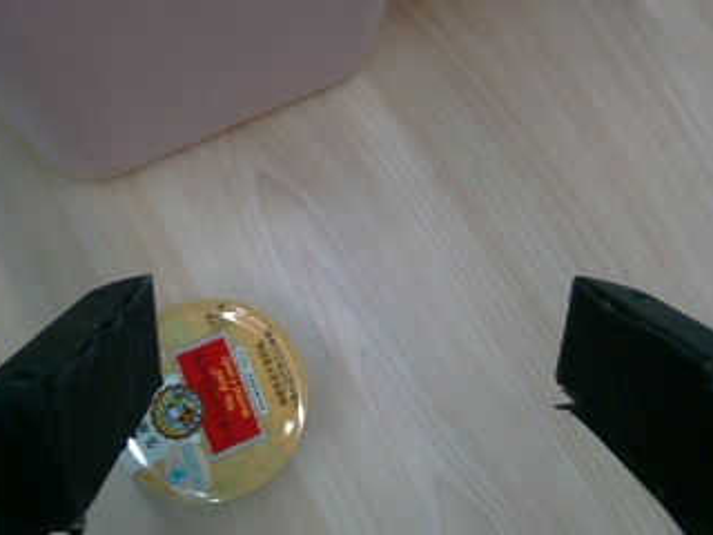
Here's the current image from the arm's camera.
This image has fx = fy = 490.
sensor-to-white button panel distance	not in this picture
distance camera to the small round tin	0.16 m
